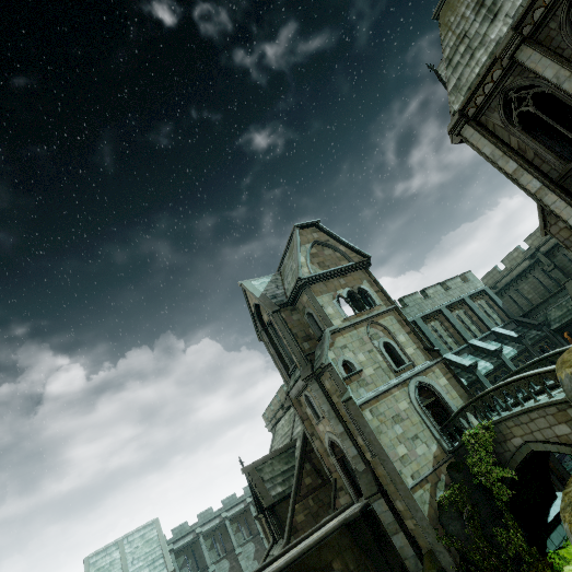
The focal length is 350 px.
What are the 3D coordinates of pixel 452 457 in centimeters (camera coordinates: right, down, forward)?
(903, 935, 1901)

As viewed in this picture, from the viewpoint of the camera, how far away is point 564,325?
28186mm

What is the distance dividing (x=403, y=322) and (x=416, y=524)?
11.7 meters

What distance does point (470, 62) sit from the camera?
16473 millimetres

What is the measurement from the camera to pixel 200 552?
147 feet

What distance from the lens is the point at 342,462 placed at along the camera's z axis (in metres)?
22.1

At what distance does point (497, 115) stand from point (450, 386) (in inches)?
598

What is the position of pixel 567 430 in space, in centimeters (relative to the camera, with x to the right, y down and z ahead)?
(1101, 567, 1376)

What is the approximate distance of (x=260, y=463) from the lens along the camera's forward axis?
27.6m

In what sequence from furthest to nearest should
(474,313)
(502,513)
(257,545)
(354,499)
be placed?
(257,545) > (474,313) > (354,499) > (502,513)

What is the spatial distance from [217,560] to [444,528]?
4007 cm

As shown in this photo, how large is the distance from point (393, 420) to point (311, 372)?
17.8 ft

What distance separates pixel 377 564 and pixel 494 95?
22.7 metres

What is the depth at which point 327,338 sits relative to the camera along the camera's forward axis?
2150 cm

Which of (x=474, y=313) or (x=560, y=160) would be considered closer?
(x=560, y=160)

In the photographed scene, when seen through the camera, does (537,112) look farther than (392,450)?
No

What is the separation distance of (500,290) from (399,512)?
1043 inches

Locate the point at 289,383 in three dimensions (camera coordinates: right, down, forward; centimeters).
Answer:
(24, 709, 2532)

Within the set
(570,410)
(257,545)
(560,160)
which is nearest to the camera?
(570,410)

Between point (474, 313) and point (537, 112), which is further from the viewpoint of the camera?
point (474, 313)

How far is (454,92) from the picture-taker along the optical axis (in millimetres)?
17403

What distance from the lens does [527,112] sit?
18.7 metres

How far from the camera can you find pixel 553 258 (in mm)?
31702
